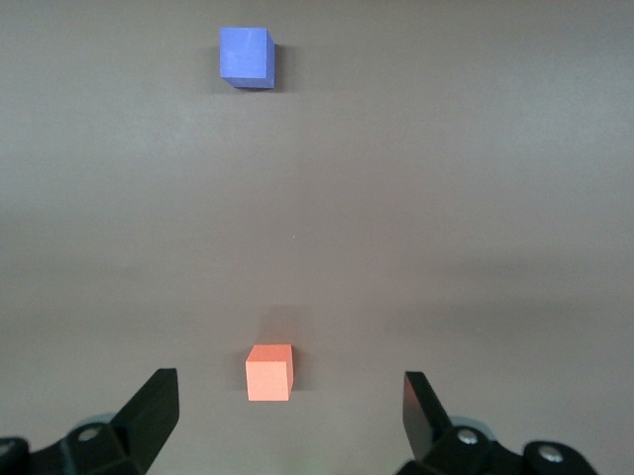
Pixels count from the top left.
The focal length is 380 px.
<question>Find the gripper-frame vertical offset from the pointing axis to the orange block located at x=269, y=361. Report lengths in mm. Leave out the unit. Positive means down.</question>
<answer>165</answer>
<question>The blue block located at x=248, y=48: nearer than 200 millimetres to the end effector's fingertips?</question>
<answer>no</answer>
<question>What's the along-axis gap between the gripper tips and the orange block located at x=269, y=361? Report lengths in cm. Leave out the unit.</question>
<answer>38.2</answer>
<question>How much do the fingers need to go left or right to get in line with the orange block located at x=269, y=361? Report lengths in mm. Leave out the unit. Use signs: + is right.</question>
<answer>-58</answer>
